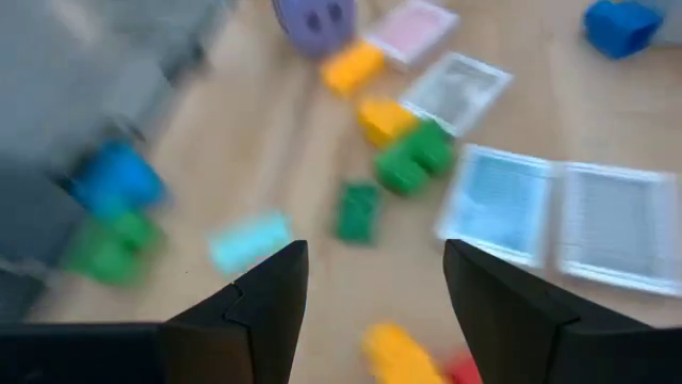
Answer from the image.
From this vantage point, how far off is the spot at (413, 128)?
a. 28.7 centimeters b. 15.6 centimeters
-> a. 28.7 centimeters
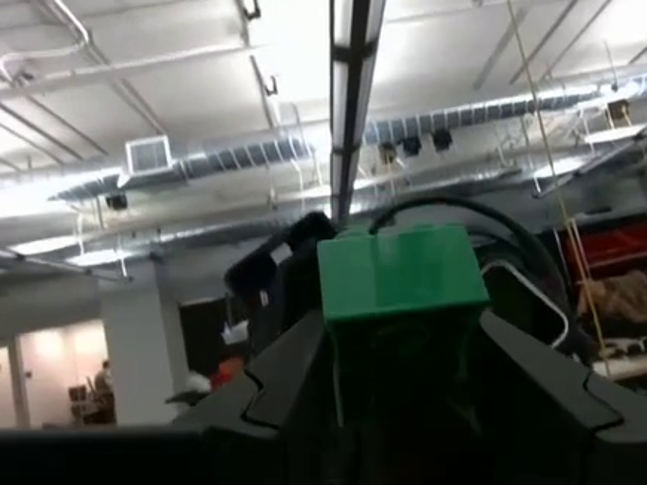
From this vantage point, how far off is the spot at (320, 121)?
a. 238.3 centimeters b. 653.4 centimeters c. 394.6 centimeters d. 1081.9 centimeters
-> c. 394.6 centimeters
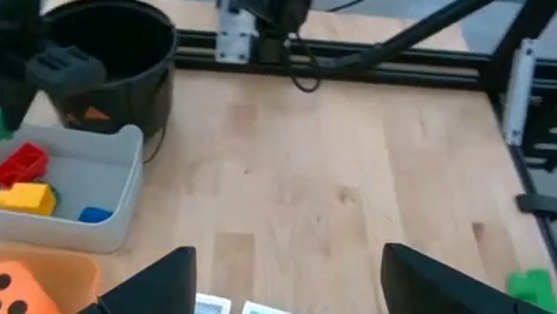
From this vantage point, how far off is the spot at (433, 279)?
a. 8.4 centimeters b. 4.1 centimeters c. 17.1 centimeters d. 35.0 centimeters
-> a. 8.4 centimeters
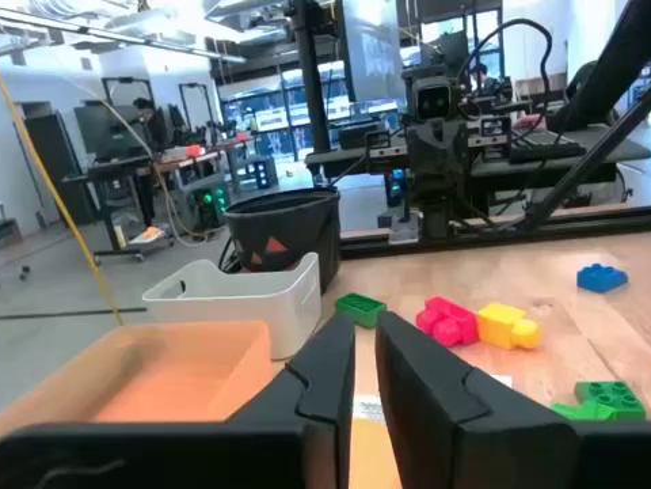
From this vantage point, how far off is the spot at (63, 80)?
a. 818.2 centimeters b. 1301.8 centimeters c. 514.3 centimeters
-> c. 514.3 centimeters
